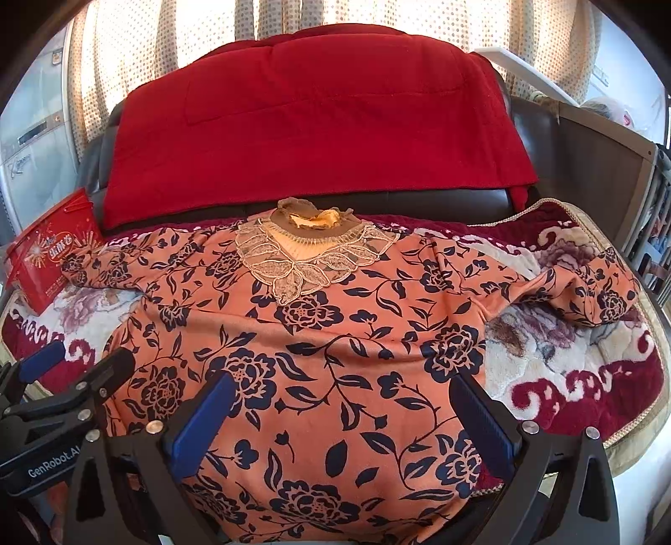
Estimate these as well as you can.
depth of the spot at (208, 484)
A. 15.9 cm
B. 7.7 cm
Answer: A.
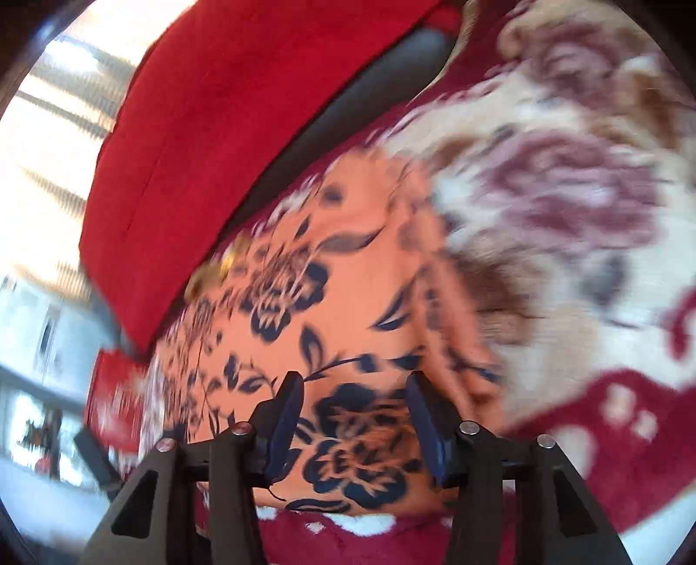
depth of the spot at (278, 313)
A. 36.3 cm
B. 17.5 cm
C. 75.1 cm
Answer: B.
